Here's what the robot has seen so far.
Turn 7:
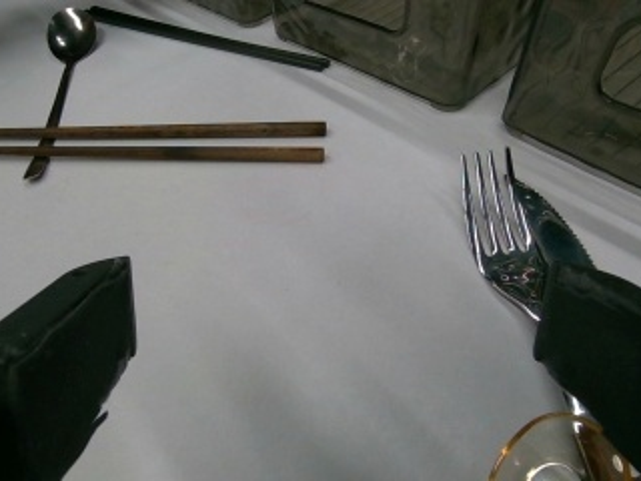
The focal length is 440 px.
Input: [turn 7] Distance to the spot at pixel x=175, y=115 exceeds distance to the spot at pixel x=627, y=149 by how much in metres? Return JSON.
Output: {"answer_m": 0.074}
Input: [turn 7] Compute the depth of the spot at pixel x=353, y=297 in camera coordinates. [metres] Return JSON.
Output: {"answer_m": 0.164}
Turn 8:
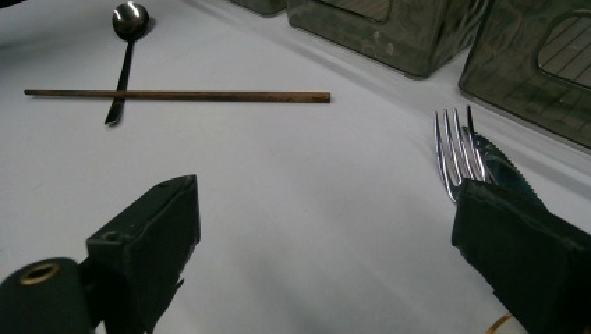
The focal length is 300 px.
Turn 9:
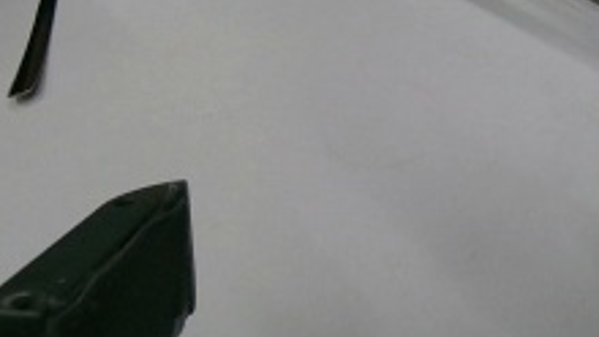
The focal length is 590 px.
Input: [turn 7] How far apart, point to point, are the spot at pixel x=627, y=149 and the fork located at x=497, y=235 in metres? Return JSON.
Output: {"answer_m": 0.061}
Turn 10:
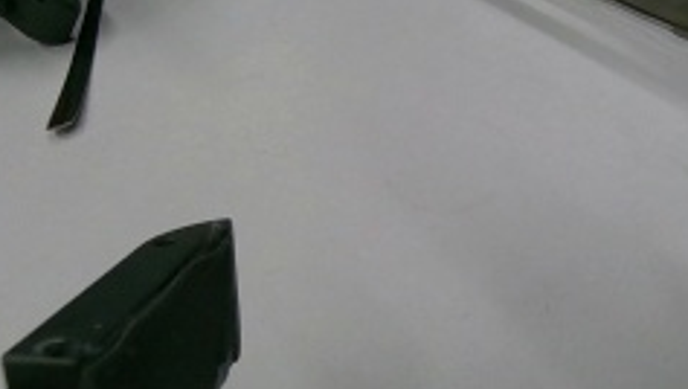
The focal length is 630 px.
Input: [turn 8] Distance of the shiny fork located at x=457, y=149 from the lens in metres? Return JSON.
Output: {"answer_m": 0.169}
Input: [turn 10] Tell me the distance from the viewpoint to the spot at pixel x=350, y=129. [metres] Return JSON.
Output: {"answer_m": 0.206}
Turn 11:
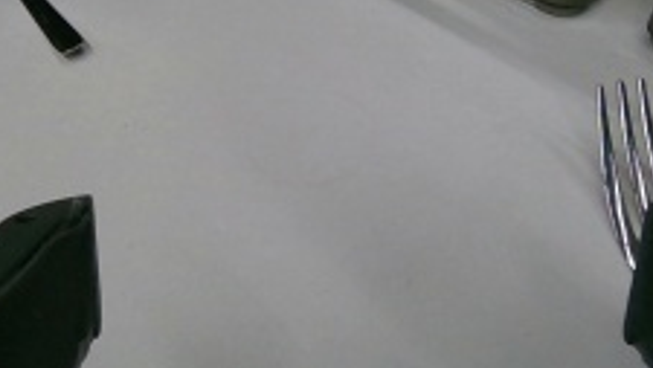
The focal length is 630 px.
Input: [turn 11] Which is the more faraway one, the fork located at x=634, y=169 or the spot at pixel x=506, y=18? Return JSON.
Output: {"answer": "spot at pixel x=506, y=18"}
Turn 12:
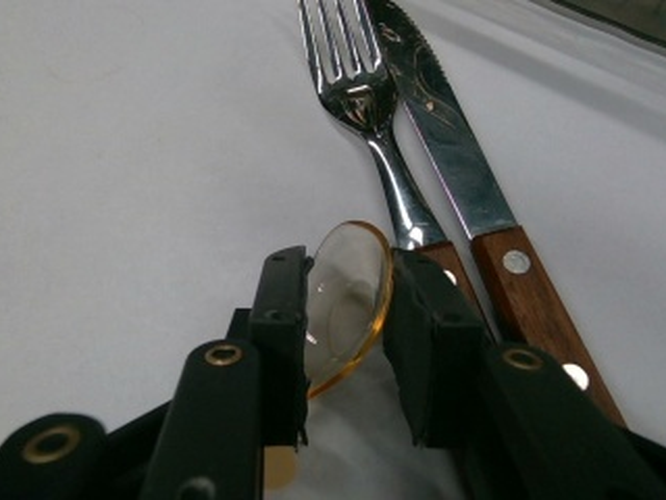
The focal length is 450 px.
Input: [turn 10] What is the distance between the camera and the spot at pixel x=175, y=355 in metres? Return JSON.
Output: {"answer_m": 0.075}
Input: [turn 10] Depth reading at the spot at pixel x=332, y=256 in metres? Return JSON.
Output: {"answer_m": 0.173}
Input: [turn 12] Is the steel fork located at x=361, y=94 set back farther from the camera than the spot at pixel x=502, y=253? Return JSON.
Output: {"answer": true}
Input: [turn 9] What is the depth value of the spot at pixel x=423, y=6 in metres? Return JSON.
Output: {"answer_m": 0.223}
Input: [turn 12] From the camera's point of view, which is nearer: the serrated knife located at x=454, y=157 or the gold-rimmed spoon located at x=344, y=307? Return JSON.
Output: {"answer": "gold-rimmed spoon"}
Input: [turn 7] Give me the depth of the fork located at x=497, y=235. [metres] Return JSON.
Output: {"answer_m": 0.176}
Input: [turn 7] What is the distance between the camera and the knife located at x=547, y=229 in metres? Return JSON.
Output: {"answer_m": 0.173}
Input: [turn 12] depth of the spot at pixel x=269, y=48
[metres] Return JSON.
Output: {"answer_m": 0.152}
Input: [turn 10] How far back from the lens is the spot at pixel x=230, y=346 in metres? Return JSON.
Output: {"answer_m": 0.091}
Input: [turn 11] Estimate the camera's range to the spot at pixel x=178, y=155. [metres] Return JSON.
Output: {"answer_m": 0.188}
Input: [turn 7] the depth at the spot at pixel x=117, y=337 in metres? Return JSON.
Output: {"answer_m": 0.075}
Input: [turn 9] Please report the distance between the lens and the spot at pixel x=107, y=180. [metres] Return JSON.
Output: {"answer_m": 0.199}
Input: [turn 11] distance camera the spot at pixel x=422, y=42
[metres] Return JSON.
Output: {"answer_m": 0.213}
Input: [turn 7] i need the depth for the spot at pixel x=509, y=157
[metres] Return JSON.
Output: {"answer_m": 0.195}
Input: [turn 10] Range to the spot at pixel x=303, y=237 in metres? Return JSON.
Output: {"answer_m": 0.180}
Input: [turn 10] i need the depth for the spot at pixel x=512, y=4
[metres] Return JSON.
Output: {"answer_m": 0.232}
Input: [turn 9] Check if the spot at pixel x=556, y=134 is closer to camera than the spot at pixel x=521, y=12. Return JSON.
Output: {"answer": true}
